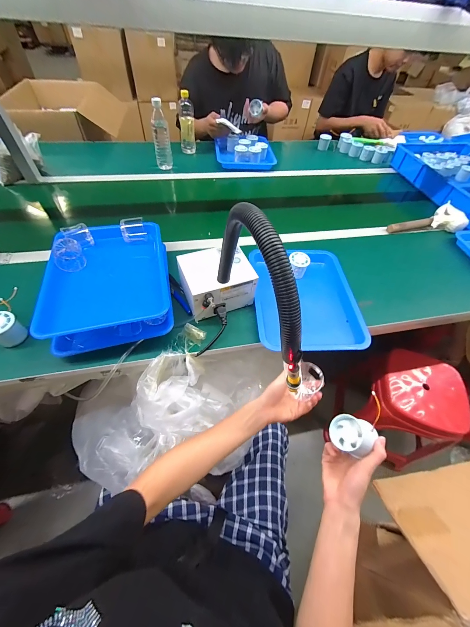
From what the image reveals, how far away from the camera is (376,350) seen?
40.05 inches

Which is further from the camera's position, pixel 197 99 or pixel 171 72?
pixel 171 72

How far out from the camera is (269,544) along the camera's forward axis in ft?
1.621

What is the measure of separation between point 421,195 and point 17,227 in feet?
6.174

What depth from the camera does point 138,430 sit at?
0.577 meters

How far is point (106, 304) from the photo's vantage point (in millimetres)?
598

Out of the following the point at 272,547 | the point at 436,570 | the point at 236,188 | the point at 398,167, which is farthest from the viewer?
the point at 236,188

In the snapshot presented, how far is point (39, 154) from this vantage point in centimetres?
91.7

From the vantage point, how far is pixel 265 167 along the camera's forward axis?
1.129m

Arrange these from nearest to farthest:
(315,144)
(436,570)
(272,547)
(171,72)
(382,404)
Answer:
(436,570)
(272,547)
(382,404)
(315,144)
(171,72)

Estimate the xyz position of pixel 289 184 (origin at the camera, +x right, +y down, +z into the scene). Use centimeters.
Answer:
(34.9, -82.5, 157.7)

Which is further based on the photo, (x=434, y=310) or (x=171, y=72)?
(x=171, y=72)

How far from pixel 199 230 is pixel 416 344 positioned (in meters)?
1.216

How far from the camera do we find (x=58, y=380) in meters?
0.663

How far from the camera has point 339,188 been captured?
150.5 cm

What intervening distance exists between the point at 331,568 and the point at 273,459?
295mm

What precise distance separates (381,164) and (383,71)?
0.581 m

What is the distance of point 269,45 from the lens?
3.597 feet

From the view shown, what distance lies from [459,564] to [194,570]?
375mm

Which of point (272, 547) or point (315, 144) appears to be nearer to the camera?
point (272, 547)

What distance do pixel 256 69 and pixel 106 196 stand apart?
2.948ft

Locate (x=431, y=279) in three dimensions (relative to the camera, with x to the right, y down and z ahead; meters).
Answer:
(0.700, -0.120, 0.881)

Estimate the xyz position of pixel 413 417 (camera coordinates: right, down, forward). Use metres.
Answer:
(0.582, 0.339, 0.804)
